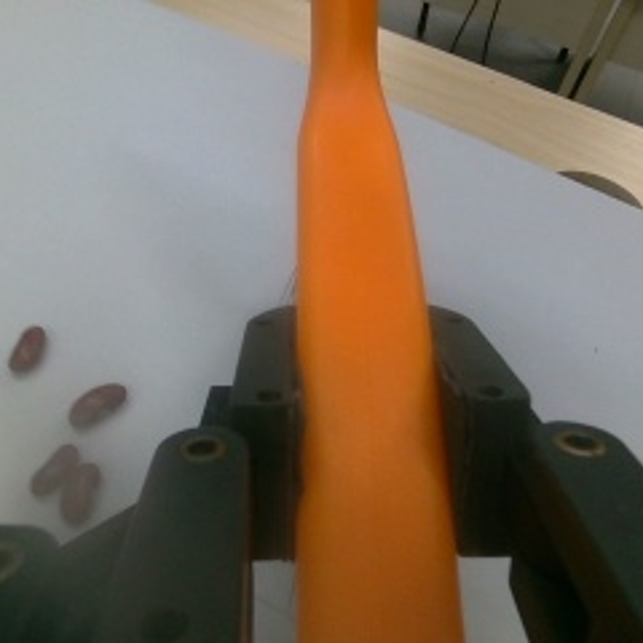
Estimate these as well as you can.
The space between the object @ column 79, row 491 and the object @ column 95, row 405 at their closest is 13 millimetres.
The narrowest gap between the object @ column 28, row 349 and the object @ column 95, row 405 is 19 millimetres.
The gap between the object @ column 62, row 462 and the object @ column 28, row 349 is 29 millimetres.
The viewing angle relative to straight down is 38 degrees.
